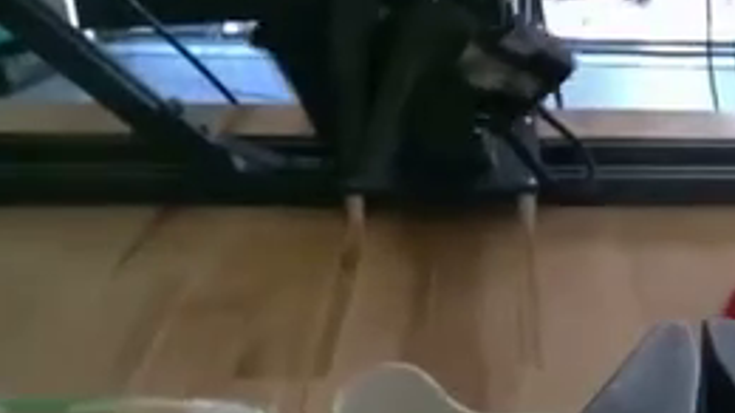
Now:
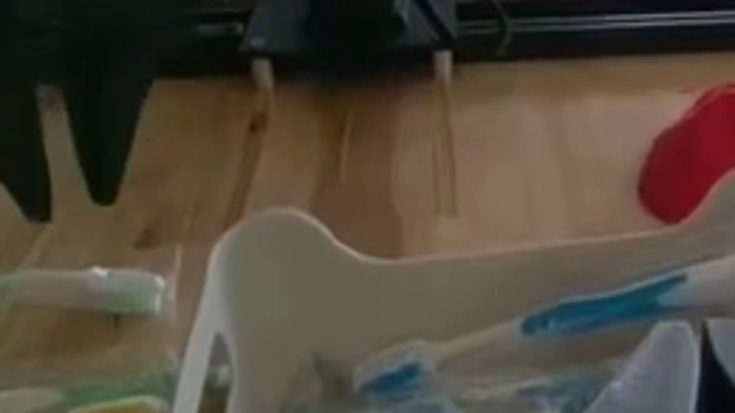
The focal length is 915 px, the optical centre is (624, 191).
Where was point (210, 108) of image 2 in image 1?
[303, 240]
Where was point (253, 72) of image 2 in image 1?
[346, 207]
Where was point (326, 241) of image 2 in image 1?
[438, 396]
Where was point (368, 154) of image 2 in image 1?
[456, 294]
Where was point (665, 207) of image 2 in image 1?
out of view
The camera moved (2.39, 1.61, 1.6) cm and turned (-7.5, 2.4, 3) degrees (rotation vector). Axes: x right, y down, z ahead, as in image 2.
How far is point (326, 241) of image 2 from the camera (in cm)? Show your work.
Match in image 1: (438, 396)
Lens distortion: small
With the camera's turn undone = (438, 396) rotated by (7.5, -2.4, -3) degrees = (410, 285)
Parallax in x = 410 - 326 = 84 px
Pixels from centre = 410 - 624 = -214 px
Depth = (focal length * move right - pixels from centre * move ahead) / parallax = (915 * 2.39 - (-214) * 1.6) / 84 = (2186.85 - (-342.4)) / 84 = 2529.25 / 84 = 30.1 cm
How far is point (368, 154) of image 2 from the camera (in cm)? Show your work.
Match in image 1: (456, 294)
Lens distortion: small
With the camera's turn undone = (456, 294) rotated by (7.5, -2.4, -3) degrees = (420, 184)
Parallax in x = 420 - 368 = 52 px
Pixels from centre = 420 - 624 = -204 px
Depth = (focal length * move right - pixels from centre * move ahead) / parallax = (915 * 2.39 - (-204) * 1.6) / 52 = (2186.85 - (-326.4)) / 52 = 2513.25 / 52 = 48.3 cm
